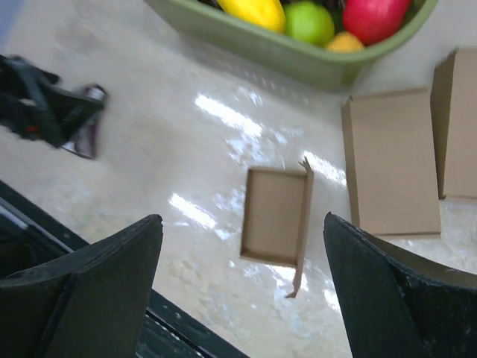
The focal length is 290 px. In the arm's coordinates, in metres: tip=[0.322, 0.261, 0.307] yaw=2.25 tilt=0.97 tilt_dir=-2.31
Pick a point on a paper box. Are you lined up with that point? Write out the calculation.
Paper box: at (455, 87)
Going straight down, the gripper lands at: (285, 211)
Error right in the image: about 0.205 m
Error up in the image: about 0.148 m
Image right, in the arm's axes = (cos(yaw), sin(yaw)) = (cos(2.25), sin(2.25)) = (-0.628, 0.778)
Image up, in the arm's axes = (-sin(yaw), cos(yaw)) = (-0.778, -0.628)
Move = error right * image right + error up * image up = 0.205 * (-0.628, 0.778) + 0.148 * (-0.778, -0.628) = (-0.244, 0.067) m
New position = tip + move = (0.322, 0.261) + (-0.244, 0.067) = (0.078, 0.328) m
Length of the move = sqrt((-0.244)^2 + 0.067^2) = 0.253 m
Lined up (within 0.02 m)? 0.253 >= 0.02, so no
